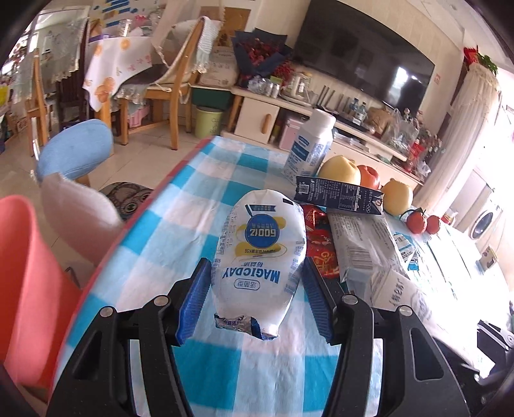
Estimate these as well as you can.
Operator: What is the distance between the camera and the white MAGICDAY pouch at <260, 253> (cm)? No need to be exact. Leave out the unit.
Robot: 11
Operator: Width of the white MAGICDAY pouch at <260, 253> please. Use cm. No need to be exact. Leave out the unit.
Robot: 5
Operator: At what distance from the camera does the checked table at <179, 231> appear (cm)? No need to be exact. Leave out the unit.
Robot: 20
